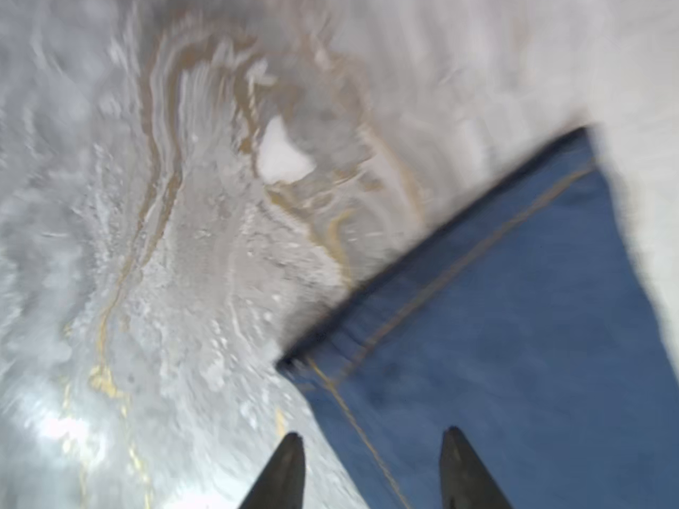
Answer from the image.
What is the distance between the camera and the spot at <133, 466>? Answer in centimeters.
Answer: 13.0
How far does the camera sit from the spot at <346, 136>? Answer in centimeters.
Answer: 13.5
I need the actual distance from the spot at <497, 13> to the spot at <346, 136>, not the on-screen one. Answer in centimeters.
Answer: 8.3
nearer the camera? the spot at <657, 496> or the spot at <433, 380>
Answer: spot at <433, 380>
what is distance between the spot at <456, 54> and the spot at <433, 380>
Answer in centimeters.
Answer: 12.8
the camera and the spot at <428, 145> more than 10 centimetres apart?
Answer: yes
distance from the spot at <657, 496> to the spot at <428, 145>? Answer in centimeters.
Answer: 22.6
